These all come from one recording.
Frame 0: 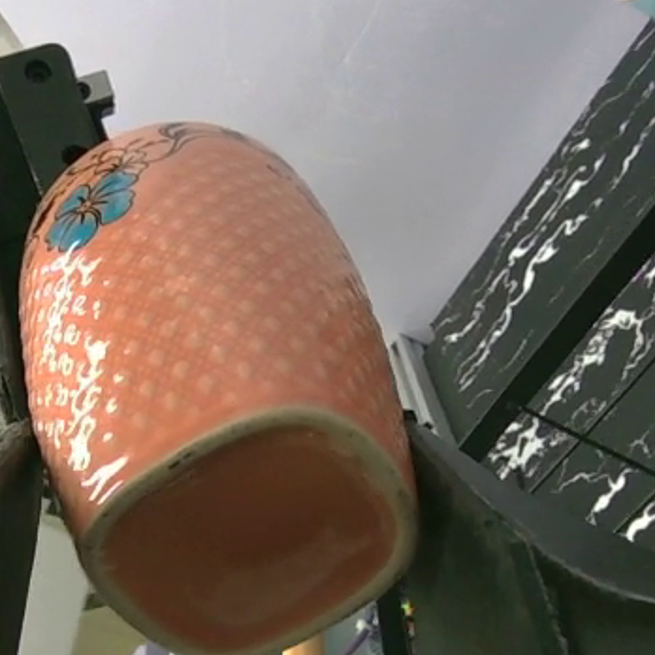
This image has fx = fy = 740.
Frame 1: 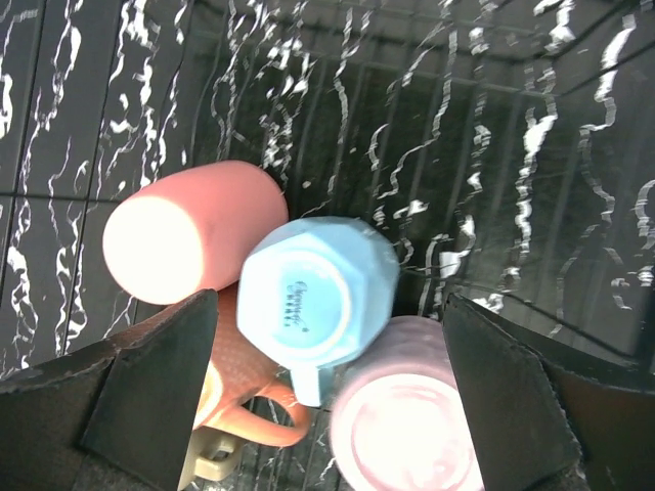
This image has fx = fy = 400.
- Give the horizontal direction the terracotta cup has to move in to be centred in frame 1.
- right
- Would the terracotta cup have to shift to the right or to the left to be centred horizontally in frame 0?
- right
